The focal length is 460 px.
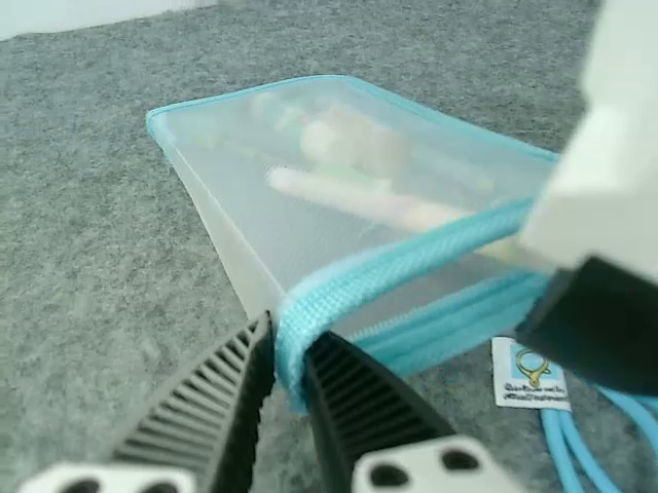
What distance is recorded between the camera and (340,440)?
0.08 meters

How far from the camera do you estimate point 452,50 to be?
0.34 meters

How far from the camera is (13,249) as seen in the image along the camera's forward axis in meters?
0.24

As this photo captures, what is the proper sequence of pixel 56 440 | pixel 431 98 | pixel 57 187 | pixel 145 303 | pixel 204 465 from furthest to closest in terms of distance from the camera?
pixel 431 98 > pixel 57 187 > pixel 145 303 > pixel 56 440 > pixel 204 465

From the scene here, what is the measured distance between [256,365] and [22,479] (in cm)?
13.6

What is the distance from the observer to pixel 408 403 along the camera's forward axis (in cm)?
9.0

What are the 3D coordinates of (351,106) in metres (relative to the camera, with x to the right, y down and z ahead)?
(0.014, -0.086, 0.280)

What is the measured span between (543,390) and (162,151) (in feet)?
0.79

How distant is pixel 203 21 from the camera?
14.73 inches

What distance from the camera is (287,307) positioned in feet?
0.37

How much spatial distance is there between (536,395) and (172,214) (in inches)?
7.73

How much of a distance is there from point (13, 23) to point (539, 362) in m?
0.43

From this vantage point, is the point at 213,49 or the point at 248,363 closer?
the point at 248,363

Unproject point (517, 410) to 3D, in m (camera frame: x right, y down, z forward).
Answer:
(0.074, 0.064, 0.183)

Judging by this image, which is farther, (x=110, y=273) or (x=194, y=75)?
(x=194, y=75)

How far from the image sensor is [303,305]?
11.1 cm

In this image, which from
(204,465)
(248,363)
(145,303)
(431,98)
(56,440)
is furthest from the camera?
(431,98)

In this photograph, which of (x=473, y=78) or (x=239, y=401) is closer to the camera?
(x=239, y=401)

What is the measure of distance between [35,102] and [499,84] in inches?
12.34

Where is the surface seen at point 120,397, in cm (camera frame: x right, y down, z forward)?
(-8.6, 6.2, 19.2)

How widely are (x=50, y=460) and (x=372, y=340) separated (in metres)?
0.14

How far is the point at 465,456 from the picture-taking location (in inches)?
2.95

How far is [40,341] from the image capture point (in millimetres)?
209
